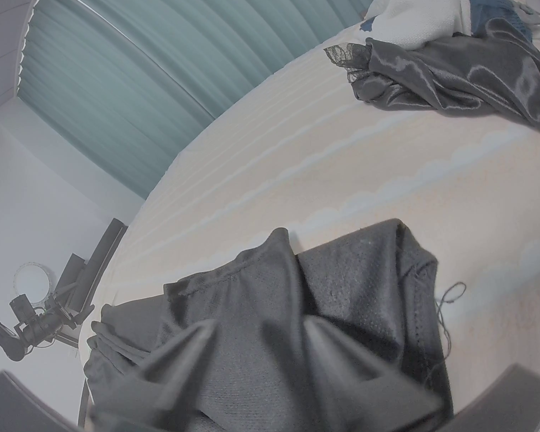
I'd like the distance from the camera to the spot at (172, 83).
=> 1.20 m.
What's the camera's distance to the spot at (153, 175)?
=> 1.92 m.
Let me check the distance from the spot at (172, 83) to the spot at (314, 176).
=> 1.69 m.
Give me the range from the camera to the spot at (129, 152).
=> 1.64 m.
